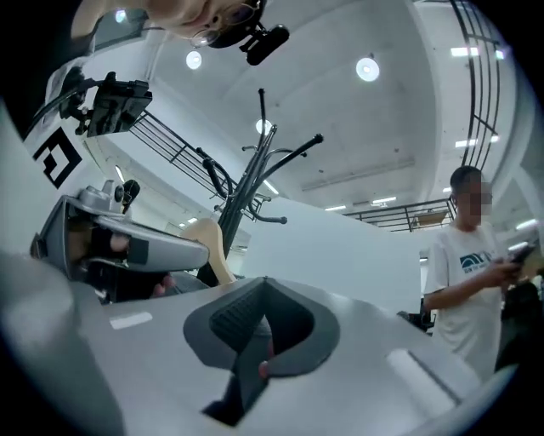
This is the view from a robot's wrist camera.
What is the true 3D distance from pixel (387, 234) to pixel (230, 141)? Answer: Around 5.40 m, point to point.
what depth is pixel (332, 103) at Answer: About 2.91 m from the camera.
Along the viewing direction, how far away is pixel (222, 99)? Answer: Somewhere near 3.11 m.
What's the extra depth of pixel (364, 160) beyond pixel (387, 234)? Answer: By about 2.37 m.
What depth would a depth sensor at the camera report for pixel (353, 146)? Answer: 3.83 m from the camera.
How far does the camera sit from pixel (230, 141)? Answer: Roughly 4.40 m.
